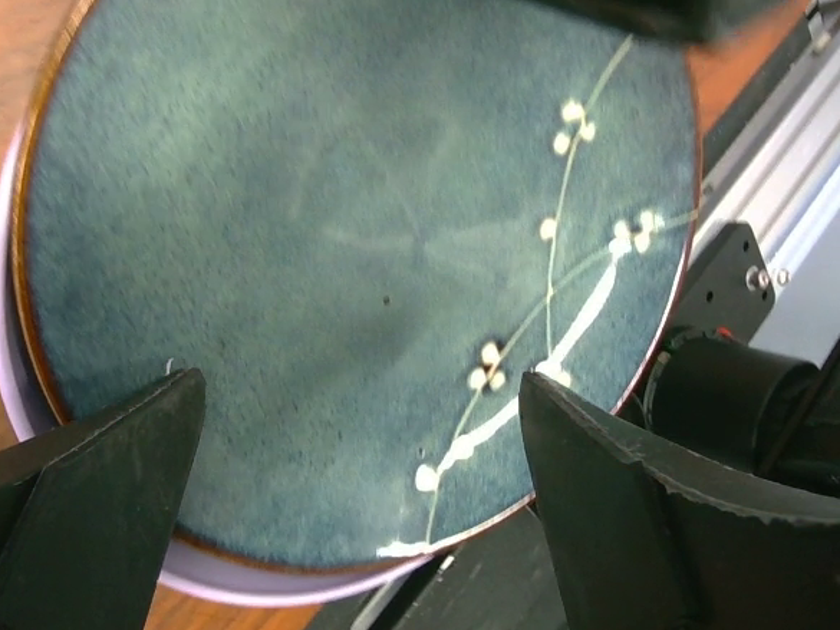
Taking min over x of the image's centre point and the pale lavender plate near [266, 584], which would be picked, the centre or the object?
the object
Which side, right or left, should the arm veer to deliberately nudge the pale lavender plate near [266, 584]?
left
